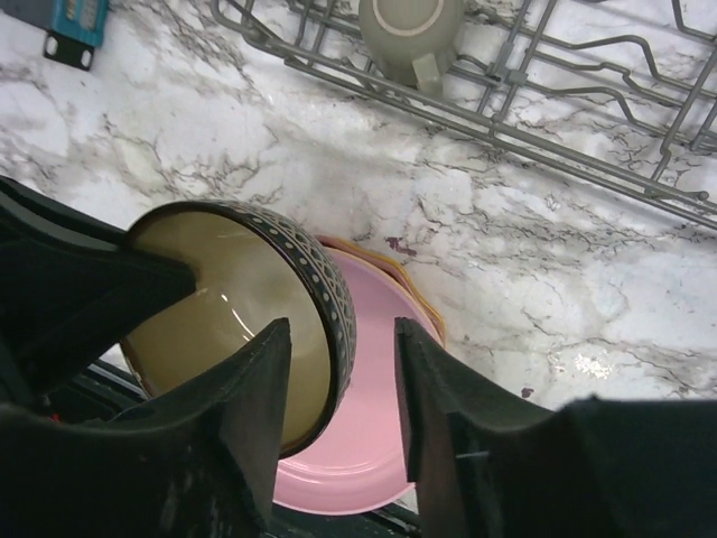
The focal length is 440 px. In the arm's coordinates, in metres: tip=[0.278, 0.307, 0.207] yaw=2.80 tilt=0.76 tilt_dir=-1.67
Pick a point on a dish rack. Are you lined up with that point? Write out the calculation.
Dish rack: pixel (322, 45)
Spot straight below the gripper: (347, 327)
Error right in the picture ≈ -0.065 m
Error up in the picture ≈ 0.161 m
Picture right, in the arm's axes = (cos(yaw), sin(yaw)) = (cos(2.80), sin(2.80)) = (-0.942, 0.335)
Picture up, in the arm's axes = (-sin(yaw), cos(yaw)) = (-0.335, -0.942)
Move = error right · picture right + error up · picture up = -0.065 · (-0.942, 0.335) + 0.161 · (-0.335, -0.942) = (0.007, -0.173) m
New position = tip + move = (0.278, 0.307) + (0.007, -0.173) = (0.285, 0.134) m
Length of the move = √(0.007² + (-0.173)²) = 0.173 m
Lined up (within 0.02 m)? 0.173 ≥ 0.02, so no
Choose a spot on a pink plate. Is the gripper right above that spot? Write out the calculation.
Pink plate: pixel (350, 473)
Spot straight below the gripper: (347, 327)
Error right in the picture ≈ -0.041 m
Error up in the picture ≈ -0.150 m
Picture right, in the arm's axes = (cos(yaw), sin(yaw)) = (cos(2.80), sin(2.80)) = (-0.942, 0.335)
Picture up, in the arm's axes = (-sin(yaw), cos(yaw)) = (-0.335, -0.942)
Move = error right · picture right + error up · picture up = -0.041 · (-0.942, 0.335) + (-0.150) · (-0.335, -0.942) = (0.089, 0.128) m
New position = tip + move = (0.278, 0.307) + (0.089, 0.128) = (0.367, 0.435) m
Length of the move = √(0.089² + 0.128²) = 0.156 m
Lined up (within 0.02 m)? 0.156 ≥ 0.02, so no
